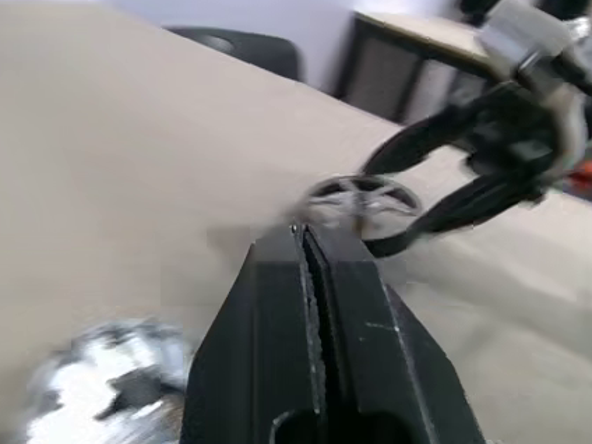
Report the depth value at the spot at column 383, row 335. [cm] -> 6.8 cm
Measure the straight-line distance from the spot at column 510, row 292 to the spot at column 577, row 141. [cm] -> 13.3 cm
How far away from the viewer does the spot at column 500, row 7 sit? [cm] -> 28.2 cm
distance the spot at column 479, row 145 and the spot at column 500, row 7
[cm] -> 8.0 cm
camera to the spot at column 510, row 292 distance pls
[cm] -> 40.1 cm
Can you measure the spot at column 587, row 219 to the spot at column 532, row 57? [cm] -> 37.9 cm
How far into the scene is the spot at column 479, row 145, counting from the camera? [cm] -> 33.0 cm
